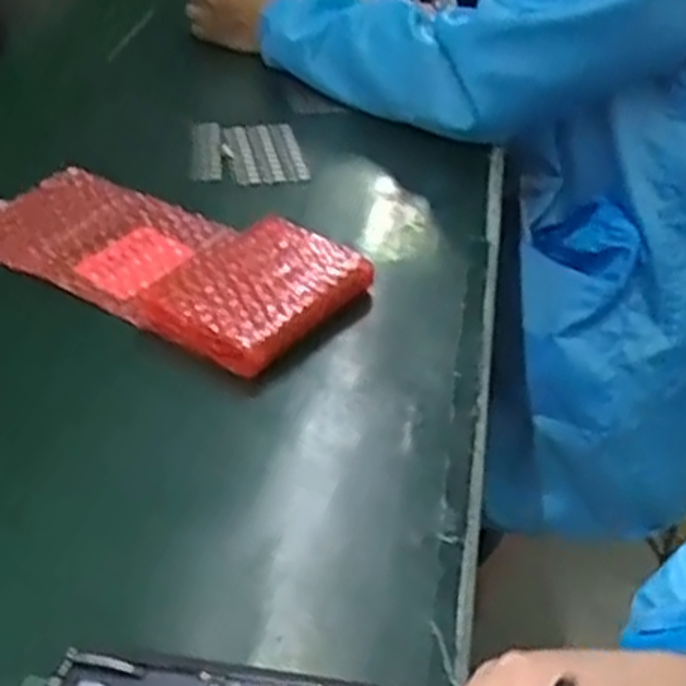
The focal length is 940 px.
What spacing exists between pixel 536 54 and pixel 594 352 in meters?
0.285

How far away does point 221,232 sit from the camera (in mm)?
661

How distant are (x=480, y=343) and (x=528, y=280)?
0.298 metres

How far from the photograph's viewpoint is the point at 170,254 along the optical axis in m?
0.646

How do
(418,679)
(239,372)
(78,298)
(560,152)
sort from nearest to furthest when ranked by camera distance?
(418,679) < (239,372) < (78,298) < (560,152)

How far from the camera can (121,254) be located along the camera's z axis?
64.2cm

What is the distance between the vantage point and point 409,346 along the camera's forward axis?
592 mm

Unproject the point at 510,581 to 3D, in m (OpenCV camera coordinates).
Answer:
(0.221, 0.314, 1.246)

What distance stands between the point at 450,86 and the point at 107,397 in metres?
0.367

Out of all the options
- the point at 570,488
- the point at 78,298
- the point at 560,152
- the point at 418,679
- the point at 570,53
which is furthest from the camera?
the point at 570,488

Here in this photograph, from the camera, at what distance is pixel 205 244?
2.144ft

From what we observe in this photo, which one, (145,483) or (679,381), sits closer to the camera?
(145,483)

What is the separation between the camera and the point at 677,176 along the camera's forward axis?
80.8 centimetres

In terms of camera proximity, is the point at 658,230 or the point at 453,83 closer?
the point at 453,83

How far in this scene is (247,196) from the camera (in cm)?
74.0

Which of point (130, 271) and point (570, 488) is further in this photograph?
point (570, 488)

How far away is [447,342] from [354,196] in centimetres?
20.6

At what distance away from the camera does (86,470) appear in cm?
65.8

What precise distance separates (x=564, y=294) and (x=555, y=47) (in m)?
0.233

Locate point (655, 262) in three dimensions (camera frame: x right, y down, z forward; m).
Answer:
(0.277, -0.072, 0.837)

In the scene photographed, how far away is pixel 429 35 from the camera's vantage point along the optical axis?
2.554 ft

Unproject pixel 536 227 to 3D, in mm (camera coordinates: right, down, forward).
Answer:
(187, -111, 910)

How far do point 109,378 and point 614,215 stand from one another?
462mm
